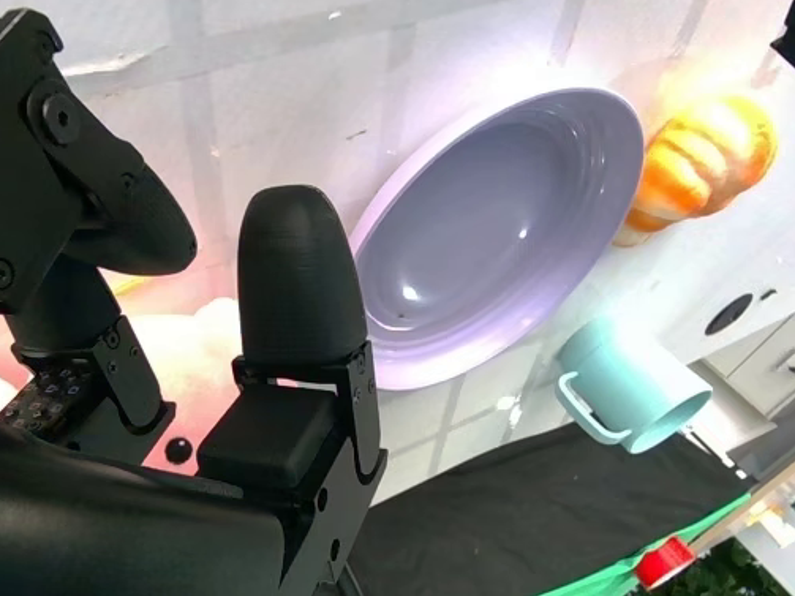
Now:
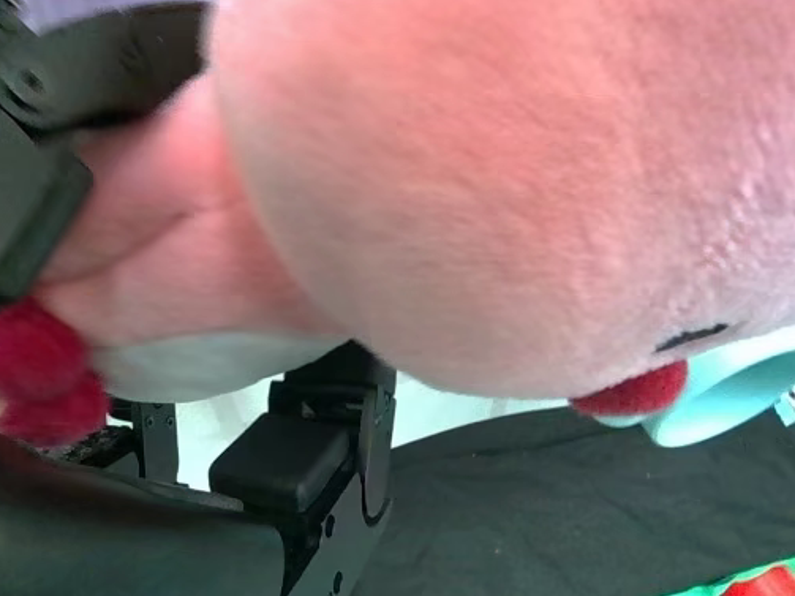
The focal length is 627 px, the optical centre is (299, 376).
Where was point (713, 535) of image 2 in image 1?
[627, 518]
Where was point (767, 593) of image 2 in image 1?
[667, 559]
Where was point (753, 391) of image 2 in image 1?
[677, 414]
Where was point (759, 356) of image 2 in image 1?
[685, 396]
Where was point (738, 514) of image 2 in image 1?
[642, 501]
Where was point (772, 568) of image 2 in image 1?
[669, 539]
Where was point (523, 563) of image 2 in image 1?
[497, 558]
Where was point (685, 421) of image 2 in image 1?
[645, 438]
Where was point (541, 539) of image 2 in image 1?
[507, 538]
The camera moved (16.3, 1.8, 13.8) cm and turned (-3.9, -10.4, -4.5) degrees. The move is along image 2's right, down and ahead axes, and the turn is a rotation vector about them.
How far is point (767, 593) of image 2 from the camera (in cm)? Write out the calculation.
Same point in image 1: (667, 559)
Lens distortion: too large to triangulate
Estimated depth: about 69.4 cm
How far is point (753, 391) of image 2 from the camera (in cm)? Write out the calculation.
Same point in image 1: (677, 414)
Lens distortion: small
Corrected for the turn = (677, 414) rotated by (3.9, 10.4, 4.5) degrees = (848, 412)
Parallax in x = 848 - 753 = 95 px
Pixels from centre = 848 - 299 = 549 px
Depth = (focal length * move right - pixels from centre * move ahead) / parallax = (627 * 16.3 - 549 * 13.8) / 95 = (10220.1 - 7576.2) / 95 = 2643.9 / 95 = 27.8 cm
